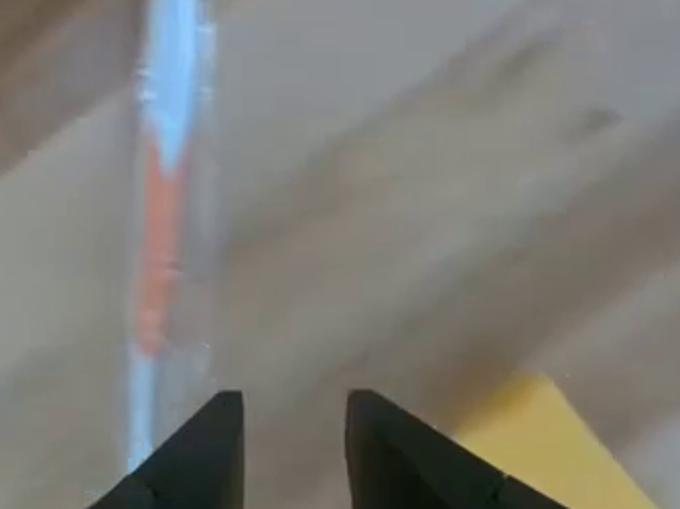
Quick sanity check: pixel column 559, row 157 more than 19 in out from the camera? no
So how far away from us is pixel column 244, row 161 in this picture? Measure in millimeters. around 176 mm
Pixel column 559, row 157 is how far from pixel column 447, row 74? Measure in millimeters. around 40 mm
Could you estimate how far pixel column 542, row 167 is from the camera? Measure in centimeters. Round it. around 19 cm
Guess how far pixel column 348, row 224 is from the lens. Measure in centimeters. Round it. around 18 cm
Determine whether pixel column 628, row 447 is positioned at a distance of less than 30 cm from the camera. yes
